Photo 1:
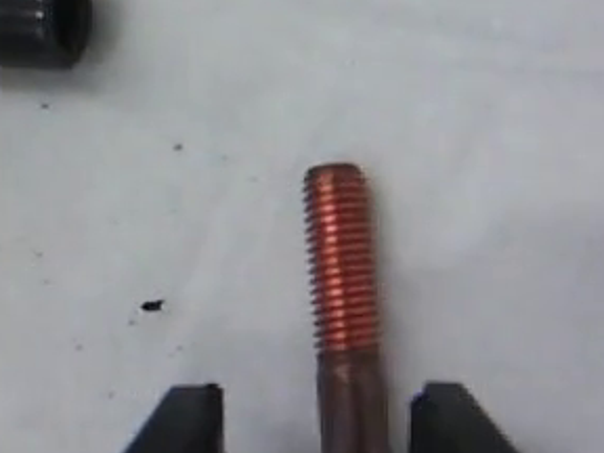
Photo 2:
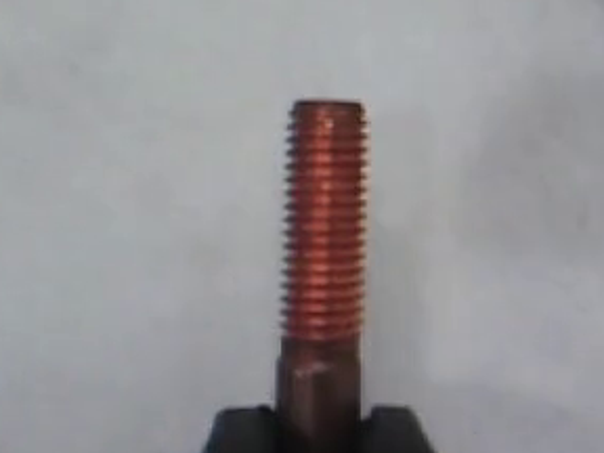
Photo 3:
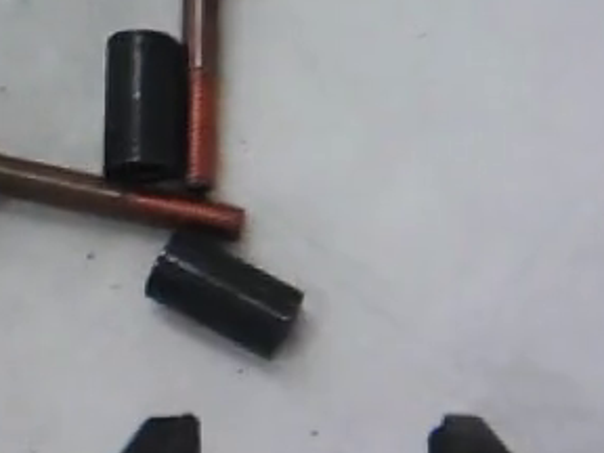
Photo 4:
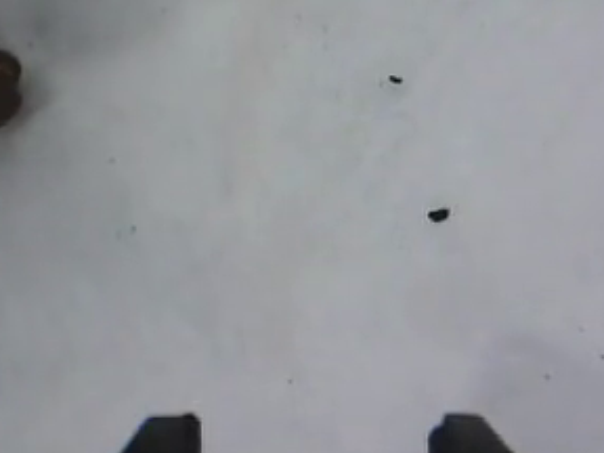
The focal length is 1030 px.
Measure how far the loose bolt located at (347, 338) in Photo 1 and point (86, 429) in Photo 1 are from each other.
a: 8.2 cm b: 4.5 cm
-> b
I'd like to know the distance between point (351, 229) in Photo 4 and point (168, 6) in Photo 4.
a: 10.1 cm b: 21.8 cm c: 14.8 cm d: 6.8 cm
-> d
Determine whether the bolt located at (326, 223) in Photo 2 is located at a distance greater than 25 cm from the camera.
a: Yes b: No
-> b
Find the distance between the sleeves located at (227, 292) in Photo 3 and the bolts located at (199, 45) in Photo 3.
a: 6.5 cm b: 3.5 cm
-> a
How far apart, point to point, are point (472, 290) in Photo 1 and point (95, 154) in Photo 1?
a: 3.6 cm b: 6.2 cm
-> b
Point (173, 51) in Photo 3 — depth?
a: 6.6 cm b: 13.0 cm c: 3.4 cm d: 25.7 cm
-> d
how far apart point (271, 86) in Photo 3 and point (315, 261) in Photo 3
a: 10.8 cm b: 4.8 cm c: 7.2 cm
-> b
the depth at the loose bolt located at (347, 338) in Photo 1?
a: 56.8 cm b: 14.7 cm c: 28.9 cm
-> b
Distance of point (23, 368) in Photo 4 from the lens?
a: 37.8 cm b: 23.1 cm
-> b
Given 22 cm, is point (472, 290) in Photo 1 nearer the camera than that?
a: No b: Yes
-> b
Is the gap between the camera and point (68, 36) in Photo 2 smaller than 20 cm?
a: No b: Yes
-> b
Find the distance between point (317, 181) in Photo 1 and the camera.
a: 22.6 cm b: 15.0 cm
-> b
